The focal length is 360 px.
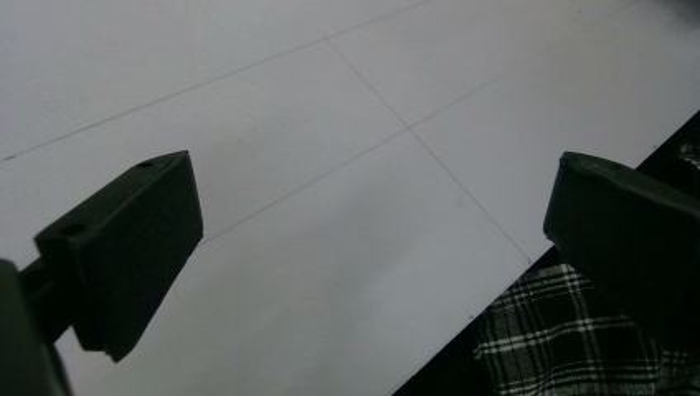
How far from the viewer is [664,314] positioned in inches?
2.50

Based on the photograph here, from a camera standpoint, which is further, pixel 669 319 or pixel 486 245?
pixel 486 245

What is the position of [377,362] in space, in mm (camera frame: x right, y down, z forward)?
(12, 75, 163)

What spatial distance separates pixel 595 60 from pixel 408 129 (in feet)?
0.623

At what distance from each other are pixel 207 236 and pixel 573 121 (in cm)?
25.6

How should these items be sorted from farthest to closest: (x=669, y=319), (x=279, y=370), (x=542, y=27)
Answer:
(x=542, y=27) → (x=279, y=370) → (x=669, y=319)

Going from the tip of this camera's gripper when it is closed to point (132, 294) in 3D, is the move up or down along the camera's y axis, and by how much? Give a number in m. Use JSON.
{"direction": "down", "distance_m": 0.023}

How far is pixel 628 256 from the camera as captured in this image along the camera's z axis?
6.9 cm

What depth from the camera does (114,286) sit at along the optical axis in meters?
0.062

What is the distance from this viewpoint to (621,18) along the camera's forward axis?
12.85 inches

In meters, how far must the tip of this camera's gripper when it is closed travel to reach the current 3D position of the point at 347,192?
0.094

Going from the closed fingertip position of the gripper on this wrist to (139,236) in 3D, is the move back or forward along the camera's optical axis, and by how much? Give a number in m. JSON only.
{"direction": "back", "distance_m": 0.039}

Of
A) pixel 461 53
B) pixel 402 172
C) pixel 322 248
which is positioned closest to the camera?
pixel 322 248

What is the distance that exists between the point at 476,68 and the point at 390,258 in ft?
0.545

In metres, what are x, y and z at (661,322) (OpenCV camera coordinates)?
(0.056, 0.022, 0.064)

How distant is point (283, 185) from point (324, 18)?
0.475 feet

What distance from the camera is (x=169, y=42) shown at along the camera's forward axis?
231 mm

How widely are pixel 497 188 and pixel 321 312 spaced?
130 mm

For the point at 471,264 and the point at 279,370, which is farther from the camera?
the point at 471,264

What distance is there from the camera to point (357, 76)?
0.243 m

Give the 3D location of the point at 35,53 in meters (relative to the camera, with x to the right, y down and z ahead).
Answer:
(-0.186, -0.086, 0.211)

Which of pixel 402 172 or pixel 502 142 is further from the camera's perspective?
pixel 502 142

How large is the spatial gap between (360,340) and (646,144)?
252 mm

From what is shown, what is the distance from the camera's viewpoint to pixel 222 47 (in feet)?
0.777

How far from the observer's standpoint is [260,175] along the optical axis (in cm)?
19.7

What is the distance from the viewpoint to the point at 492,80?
262 millimetres

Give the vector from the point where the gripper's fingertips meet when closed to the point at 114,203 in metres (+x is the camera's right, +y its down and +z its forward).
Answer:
(-0.047, 0.006, -0.043)
